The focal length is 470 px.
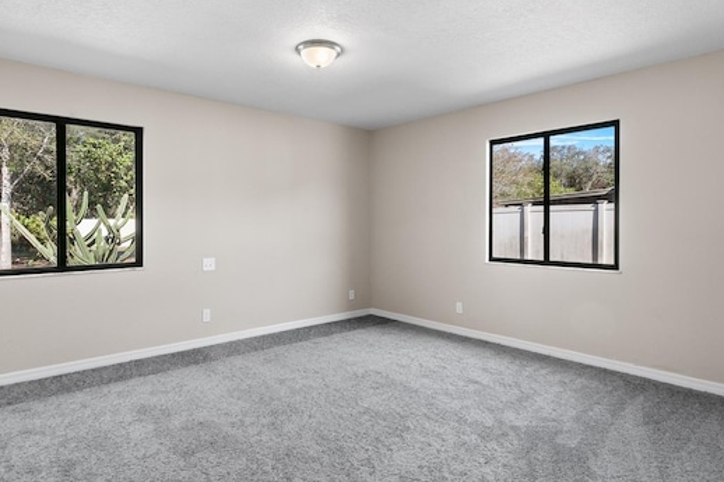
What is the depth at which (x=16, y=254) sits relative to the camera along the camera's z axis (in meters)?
3.65

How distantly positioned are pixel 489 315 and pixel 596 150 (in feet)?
6.30

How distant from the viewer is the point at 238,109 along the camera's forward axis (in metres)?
4.94

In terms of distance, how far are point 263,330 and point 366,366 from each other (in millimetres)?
1593

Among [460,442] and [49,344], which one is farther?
[49,344]

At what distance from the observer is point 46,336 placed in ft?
12.1

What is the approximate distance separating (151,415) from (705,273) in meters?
4.08

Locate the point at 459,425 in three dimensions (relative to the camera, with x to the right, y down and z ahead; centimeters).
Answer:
(59, 114, 295)

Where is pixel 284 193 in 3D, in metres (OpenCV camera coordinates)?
(-0.91, -0.56, 5.40)

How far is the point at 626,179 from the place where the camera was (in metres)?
4.03

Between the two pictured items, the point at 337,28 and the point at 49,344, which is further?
the point at 49,344

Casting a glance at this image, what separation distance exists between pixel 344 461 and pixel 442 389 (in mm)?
1320

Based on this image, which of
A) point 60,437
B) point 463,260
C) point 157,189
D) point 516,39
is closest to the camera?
point 60,437

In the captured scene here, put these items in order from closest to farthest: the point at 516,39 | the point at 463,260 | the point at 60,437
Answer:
the point at 60,437 < the point at 516,39 < the point at 463,260

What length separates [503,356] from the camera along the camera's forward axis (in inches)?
175

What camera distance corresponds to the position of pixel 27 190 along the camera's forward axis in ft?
12.1

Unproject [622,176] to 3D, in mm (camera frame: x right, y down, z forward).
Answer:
(2202, -549, 4056)

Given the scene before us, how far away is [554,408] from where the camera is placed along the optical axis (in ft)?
10.6

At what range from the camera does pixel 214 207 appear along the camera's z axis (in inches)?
187

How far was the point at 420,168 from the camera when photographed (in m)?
5.68

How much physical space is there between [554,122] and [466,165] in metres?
1.02

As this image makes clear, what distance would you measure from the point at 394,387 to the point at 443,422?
664mm

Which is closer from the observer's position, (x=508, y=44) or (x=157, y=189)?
(x=508, y=44)
